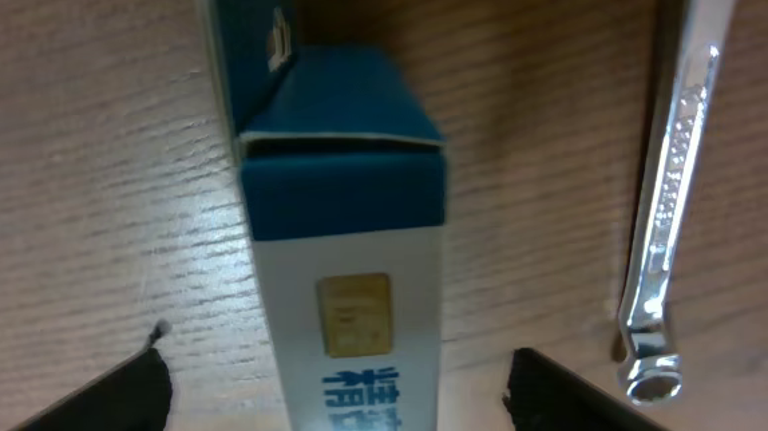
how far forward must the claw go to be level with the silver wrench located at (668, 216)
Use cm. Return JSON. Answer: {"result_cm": 3.9}
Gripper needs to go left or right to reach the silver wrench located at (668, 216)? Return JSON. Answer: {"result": "right"}
